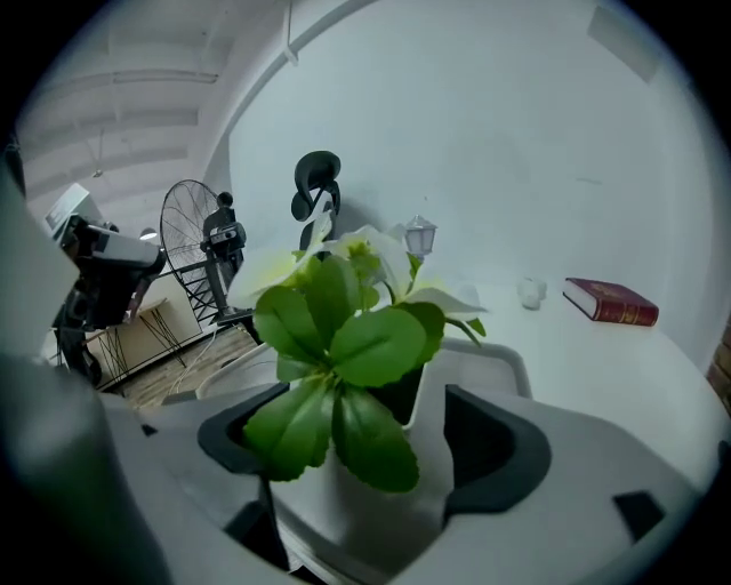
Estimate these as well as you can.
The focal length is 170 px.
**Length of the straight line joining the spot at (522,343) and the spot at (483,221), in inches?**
13.4 in

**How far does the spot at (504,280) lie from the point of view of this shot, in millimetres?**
402 mm

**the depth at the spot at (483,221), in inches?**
15.4 in

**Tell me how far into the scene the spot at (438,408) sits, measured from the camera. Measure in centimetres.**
12.7 cm

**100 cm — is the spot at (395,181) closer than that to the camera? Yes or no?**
yes

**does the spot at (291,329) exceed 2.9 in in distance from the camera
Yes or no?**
yes

